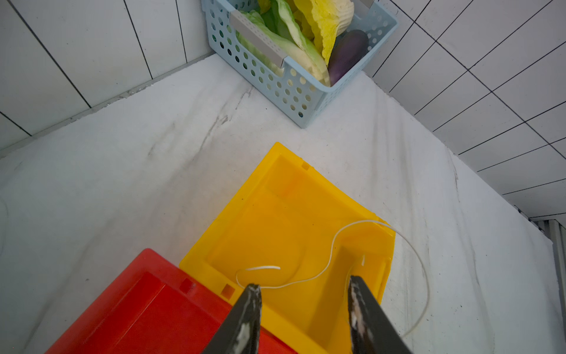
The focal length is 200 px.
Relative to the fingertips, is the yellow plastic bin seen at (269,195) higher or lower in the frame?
In the frame, the yellow plastic bin seen at (269,195) appears higher than the fingertips.
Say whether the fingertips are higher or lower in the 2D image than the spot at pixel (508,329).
In the 2D image, the fingertips appear higher than the spot at pixel (508,329).
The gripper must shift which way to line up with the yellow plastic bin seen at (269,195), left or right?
left
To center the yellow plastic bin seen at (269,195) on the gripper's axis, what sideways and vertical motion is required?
It's 2.7cm to the left and 3.6cm down.
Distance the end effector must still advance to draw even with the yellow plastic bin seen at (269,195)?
Close to 13.9cm.
